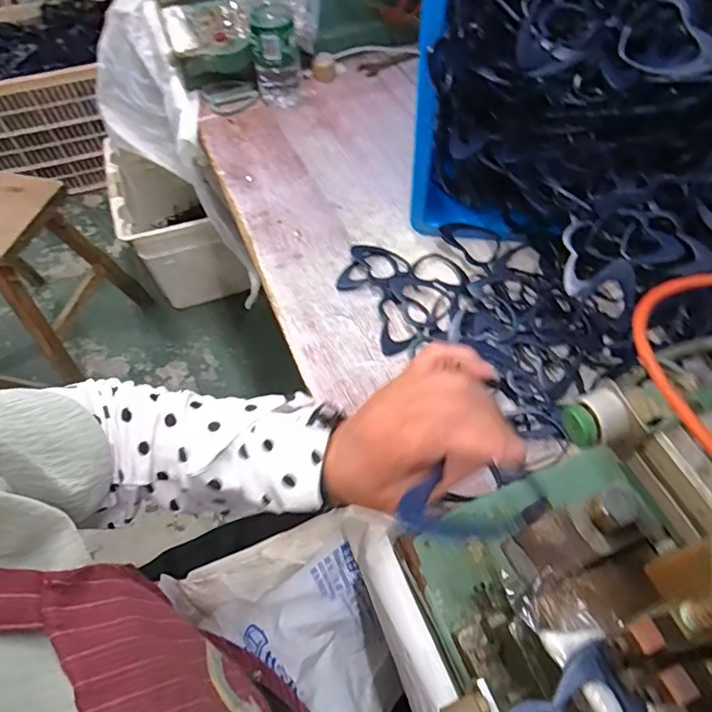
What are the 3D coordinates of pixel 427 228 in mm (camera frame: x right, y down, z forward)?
(87, -154, 627)

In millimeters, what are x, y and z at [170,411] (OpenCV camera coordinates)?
(-127, 38, 353)

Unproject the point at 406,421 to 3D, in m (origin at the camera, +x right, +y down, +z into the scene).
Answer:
(0.025, 0.033, 0.260)

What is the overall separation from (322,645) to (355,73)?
823 millimetres

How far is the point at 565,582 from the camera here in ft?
0.839

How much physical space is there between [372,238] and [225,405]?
1.154ft

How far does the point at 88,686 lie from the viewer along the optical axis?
0.219 m

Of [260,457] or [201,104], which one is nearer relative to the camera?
[260,457]

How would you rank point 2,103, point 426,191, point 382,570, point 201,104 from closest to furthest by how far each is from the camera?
point 382,570, point 426,191, point 201,104, point 2,103

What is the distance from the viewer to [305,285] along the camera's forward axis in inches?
23.61

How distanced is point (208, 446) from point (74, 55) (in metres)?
1.615

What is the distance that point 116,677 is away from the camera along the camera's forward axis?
231 mm

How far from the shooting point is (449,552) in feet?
1.284

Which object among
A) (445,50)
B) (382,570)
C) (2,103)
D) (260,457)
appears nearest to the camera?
(260,457)

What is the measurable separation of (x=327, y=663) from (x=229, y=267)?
1044 mm

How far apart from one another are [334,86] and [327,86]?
0.042 feet

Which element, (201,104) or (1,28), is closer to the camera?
(201,104)

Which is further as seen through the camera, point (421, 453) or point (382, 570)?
point (382, 570)

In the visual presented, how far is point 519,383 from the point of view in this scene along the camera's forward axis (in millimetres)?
492

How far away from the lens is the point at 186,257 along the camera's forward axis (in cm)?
133.5

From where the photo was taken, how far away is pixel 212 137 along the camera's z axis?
750 mm

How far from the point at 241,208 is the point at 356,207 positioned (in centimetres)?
15.0

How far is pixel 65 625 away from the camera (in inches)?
9.08
